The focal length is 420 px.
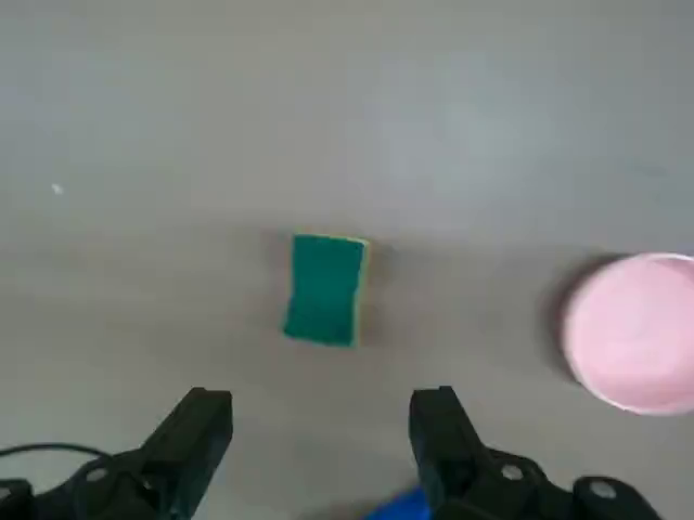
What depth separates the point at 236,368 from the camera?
0.443 metres

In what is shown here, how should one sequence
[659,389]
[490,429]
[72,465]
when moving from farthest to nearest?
[72,465], [490,429], [659,389]

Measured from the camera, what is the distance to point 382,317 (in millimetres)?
413

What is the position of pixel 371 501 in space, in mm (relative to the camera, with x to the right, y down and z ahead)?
(23, 257, 452)

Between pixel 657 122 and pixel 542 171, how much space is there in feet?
0.326

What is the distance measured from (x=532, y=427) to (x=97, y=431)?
0.479 meters

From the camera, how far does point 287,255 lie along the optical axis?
0.414m

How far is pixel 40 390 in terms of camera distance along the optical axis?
479 millimetres

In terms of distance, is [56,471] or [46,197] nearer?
[46,197]

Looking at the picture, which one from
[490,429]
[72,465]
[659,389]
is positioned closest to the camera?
[659,389]

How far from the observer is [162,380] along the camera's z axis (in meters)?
0.457

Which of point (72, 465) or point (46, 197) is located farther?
point (72, 465)

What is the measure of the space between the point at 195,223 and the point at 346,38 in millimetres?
226

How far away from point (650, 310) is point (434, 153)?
234 mm

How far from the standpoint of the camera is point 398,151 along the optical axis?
0.384 meters

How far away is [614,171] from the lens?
0.364 meters

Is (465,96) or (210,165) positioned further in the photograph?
(210,165)

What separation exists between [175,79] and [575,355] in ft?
1.456

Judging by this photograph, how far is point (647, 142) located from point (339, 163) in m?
0.268

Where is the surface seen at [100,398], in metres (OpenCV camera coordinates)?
(-0.283, 0.152, 0.471)

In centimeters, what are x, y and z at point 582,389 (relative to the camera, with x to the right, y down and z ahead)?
(22.4, 12.1, 40.2)

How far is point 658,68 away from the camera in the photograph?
0.346 m

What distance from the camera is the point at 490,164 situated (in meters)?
0.376
